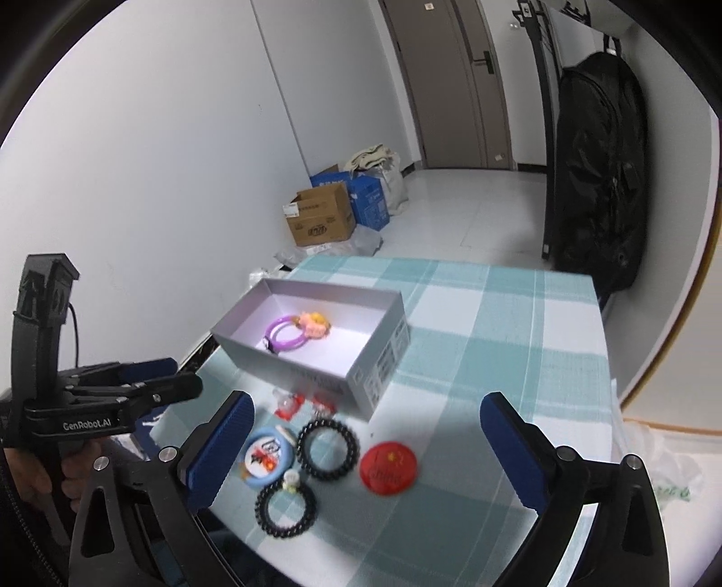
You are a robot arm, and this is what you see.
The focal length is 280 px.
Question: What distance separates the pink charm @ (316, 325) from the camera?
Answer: 298 millimetres

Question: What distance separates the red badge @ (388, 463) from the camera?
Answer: 179 millimetres

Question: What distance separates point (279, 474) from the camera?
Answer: 181 millimetres

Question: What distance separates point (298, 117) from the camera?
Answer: 1128 millimetres

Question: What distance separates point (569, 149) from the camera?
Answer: 297 millimetres

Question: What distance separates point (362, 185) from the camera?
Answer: 1302 millimetres

